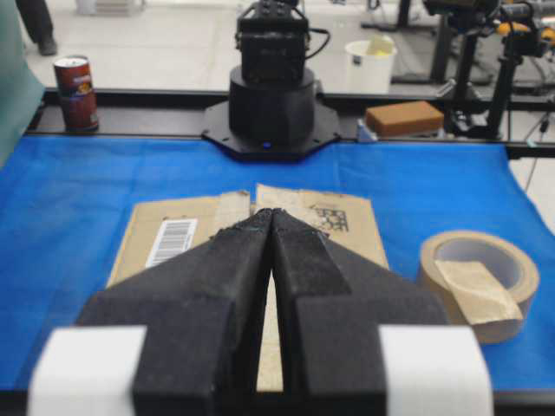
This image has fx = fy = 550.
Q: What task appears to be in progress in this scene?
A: A robot appears to be handling or preparing a piece of cardboard, possibly to fold or tape it.
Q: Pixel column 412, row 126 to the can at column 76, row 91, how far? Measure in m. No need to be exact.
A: 0.52
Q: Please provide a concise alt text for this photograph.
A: A dark gripper with pale tips reaches over a blue work surface holding a flattened piece of cardboard and a roll of tape.
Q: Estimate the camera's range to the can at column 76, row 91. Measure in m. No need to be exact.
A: 0.85
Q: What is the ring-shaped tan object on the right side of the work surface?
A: A roll of packing tape
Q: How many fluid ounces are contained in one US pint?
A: One US pint contains 16 US fluid ounces.
